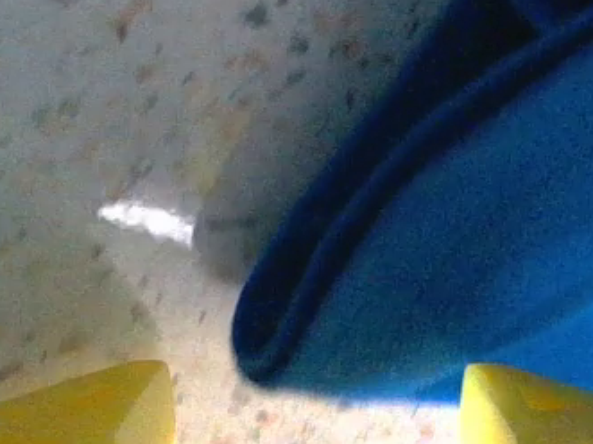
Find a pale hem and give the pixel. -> Not in this picture.
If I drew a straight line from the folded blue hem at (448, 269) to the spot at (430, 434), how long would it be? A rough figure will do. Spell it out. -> Fifty-one millimetres.
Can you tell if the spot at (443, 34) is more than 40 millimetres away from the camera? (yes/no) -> Yes.
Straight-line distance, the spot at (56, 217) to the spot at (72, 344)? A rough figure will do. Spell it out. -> Nineteen millimetres.
